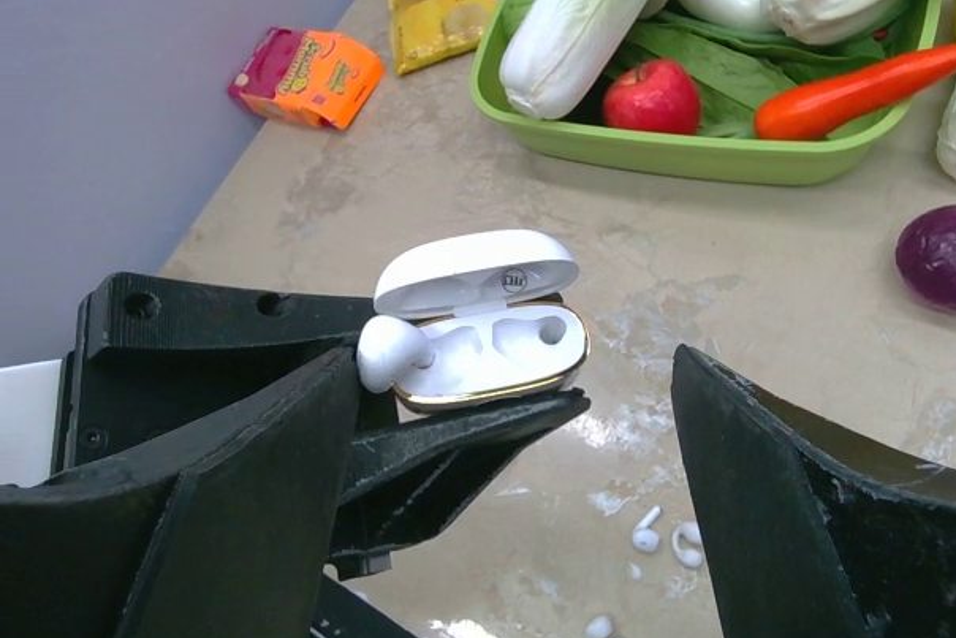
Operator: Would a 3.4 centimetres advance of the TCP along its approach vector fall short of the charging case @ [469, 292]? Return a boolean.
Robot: false
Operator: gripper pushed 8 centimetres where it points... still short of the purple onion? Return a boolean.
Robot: true
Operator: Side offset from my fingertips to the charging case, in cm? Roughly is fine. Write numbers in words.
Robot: one centimetre left
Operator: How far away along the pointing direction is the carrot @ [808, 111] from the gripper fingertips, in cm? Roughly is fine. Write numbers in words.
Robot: twenty-nine centimetres
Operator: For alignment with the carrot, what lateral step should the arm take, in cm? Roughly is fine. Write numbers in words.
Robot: twenty-one centimetres right
